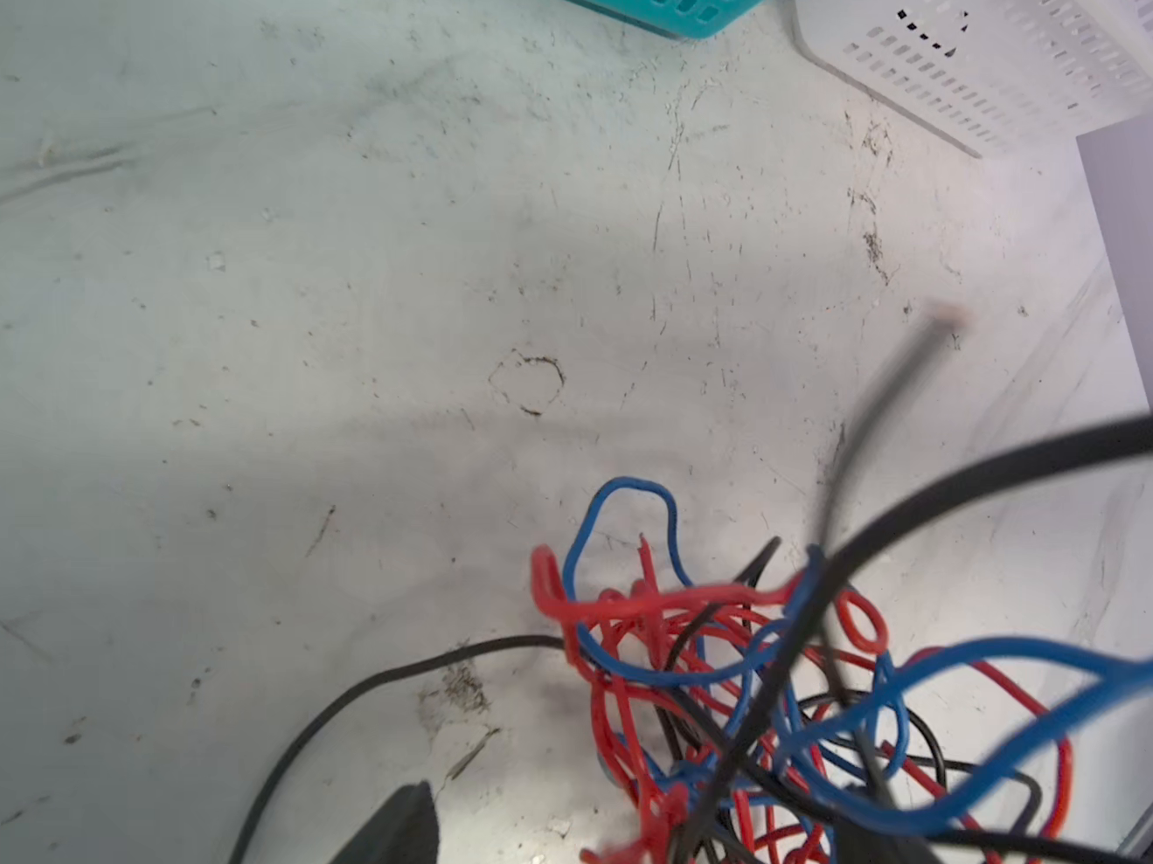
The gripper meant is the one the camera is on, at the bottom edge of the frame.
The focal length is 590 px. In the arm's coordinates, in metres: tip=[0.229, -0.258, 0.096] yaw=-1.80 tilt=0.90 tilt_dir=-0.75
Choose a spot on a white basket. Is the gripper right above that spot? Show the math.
White basket: pixel (1017, 59)
Going straight down, the gripper lands at: (480, 766)
Gap right in the image: about 0.219 m
Gap up in the image: about 0.290 m
Image right, in the arm's axes = (cos(yaw), sin(yaw)) = (cos(-1.80), sin(-1.80)) = (-0.227, -0.974)
Image up, in the arm's axes = (-sin(yaw), cos(yaw)) = (0.974, -0.227)
Move = gap right * image right + gap up * image up = 0.219 * (-0.227, -0.974) + 0.290 * (0.974, -0.227) = (0.233, -0.279) m
Target = tip + move = (0.229, -0.258) + (0.233, -0.279) = (0.462, -0.537) m
Distance to move = sqrt(0.233^2 + (-0.279)^2) = 0.363 m
Lined up (within 0.02 m)? 0.363 >= 0.02, so no
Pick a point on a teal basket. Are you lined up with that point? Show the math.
Teal basket: pixel (667, 11)
Going straight down, the gripper lands at: (480, 766)
Gap right in the image: about 0.044 m
Gap up in the image: about 0.250 m
Image right, in the arm's axes = (cos(yaw), sin(yaw)) = (cos(-1.80), sin(-1.80)) = (-0.227, -0.974)
Image up, in the arm's axes = (-sin(yaw), cos(yaw)) = (0.974, -0.227)
Move = gap right * image right + gap up * image up = 0.044 * (-0.227, -0.974) + 0.250 * (0.974, -0.227) = (0.234, -0.100) m
Target = tip + move = (0.229, -0.258) + (0.234, -0.100) = (0.463, -0.358) m
Distance to move = sqrt(0.234^2 + (-0.100)^2) = 0.254 m
Lined up (within 0.02 m)? 0.254 >= 0.02, so no
